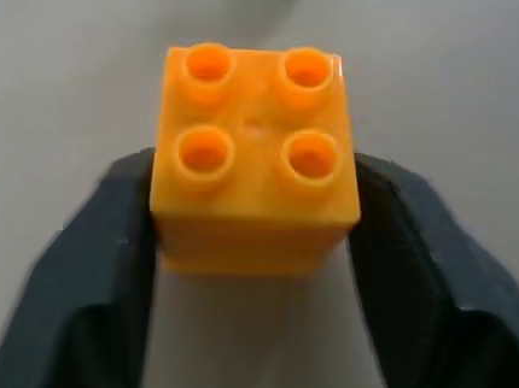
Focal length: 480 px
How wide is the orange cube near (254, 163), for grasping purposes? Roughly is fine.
Around 3 centimetres.

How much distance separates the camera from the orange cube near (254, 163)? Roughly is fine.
Around 8 centimetres.

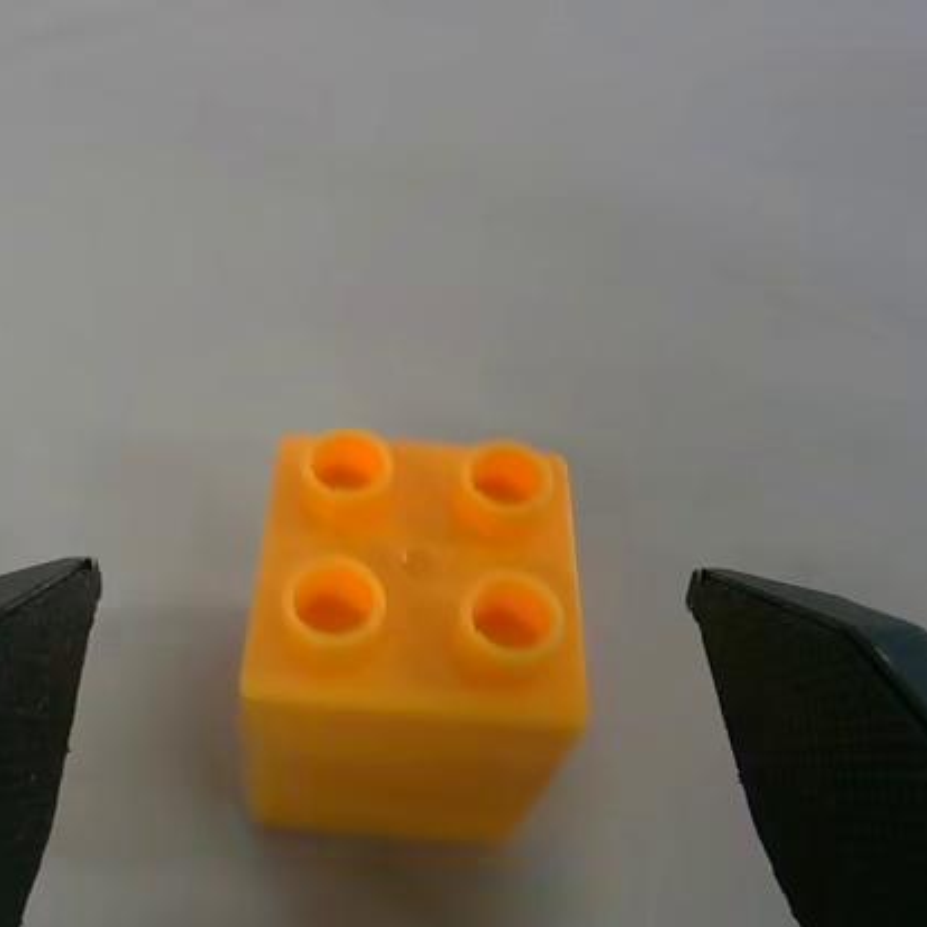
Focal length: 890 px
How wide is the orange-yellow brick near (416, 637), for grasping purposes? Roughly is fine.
Around 3 centimetres.

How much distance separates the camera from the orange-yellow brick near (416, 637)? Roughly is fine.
Around 9 centimetres.

